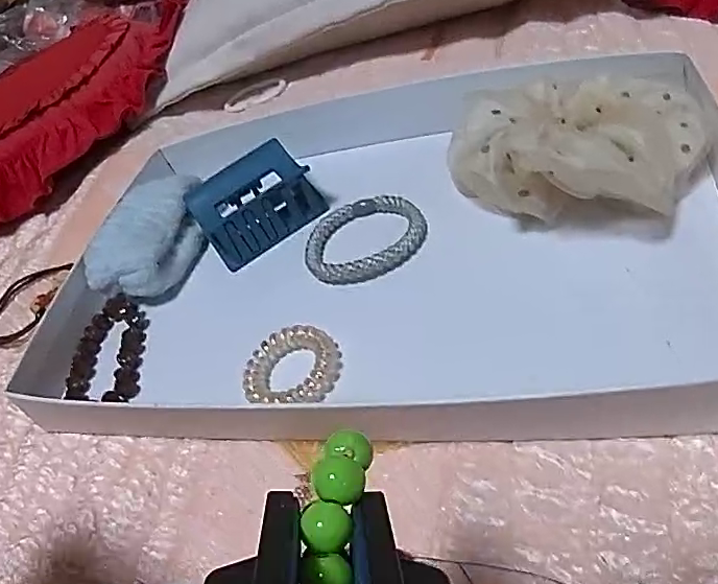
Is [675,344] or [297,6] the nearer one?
[675,344]

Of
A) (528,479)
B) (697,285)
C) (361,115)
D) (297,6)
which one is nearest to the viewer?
(528,479)

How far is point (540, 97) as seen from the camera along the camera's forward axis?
11.78 inches

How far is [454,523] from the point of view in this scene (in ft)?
0.65

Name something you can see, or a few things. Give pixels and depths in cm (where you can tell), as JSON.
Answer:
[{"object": "green bead bracelet", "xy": [329, 526]}, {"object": "gold spiral tie", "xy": [294, 366]}, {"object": "silver bracelet", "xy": [366, 239]}, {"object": "brown hair tie", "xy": [18, 310]}, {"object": "cream scrunchie", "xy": [580, 155], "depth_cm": 24.6}, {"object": "pale blue scrunchie", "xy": [136, 239], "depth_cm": 33.2}]

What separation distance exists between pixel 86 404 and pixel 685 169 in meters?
0.28

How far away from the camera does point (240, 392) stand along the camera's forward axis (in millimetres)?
272

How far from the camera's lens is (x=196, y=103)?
1.704ft

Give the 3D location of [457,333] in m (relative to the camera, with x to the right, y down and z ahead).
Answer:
(0.039, 0.016, 0.255)

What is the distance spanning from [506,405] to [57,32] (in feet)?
3.34

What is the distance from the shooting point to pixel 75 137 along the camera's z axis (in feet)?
1.54

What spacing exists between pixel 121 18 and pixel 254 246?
1.242ft

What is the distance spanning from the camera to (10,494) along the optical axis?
0.28 meters

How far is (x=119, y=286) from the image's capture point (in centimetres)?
33.5

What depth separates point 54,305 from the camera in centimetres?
32.4

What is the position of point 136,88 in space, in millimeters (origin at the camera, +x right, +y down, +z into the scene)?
(-179, -170, 488)

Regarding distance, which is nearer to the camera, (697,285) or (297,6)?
(697,285)

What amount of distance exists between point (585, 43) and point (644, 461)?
297mm
